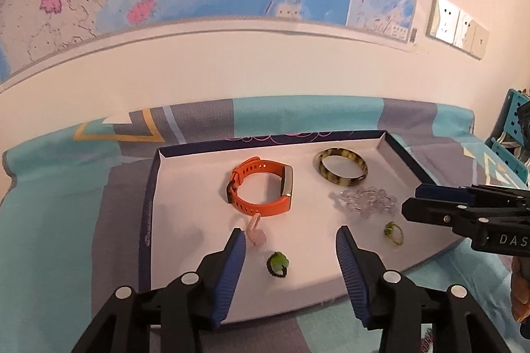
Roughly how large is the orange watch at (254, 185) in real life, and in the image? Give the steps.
Real size ~ 6.0 cm
Edge pixels: (228, 183), (292, 190)
Size in pixels = sqrt((292 - 228)**2 + (190 - 183)**2) = 64 px
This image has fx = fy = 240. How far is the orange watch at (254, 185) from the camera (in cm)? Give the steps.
Depth = focal length * real size / size in pixels = 240 * 6.0 / 64 = 22.5 cm
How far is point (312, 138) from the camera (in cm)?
28.1
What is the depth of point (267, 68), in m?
0.295
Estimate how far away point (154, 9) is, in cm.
19.2
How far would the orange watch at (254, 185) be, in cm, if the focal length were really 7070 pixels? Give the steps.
Depth = focal length * real size / size in pixels = 7070 * 6.0 / 64 = 662.8 cm
